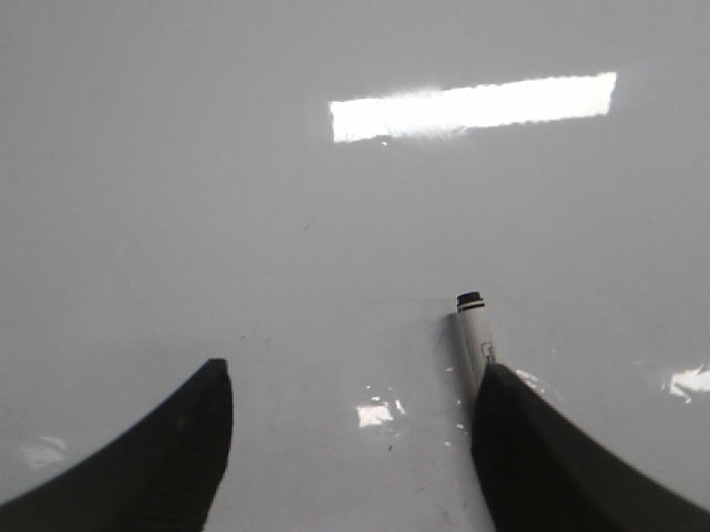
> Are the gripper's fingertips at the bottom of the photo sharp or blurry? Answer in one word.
Blurry
> Camera distance of the point near (222, 165) in inches? Round it.
13
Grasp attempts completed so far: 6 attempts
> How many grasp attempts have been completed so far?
So far, 6 attempts have been completed.
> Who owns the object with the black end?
Can't tell from the photo
> distance from camera to the spot at (368, 254) in inches? Round it.
13
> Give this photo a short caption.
Gripper reaching toward a white marker
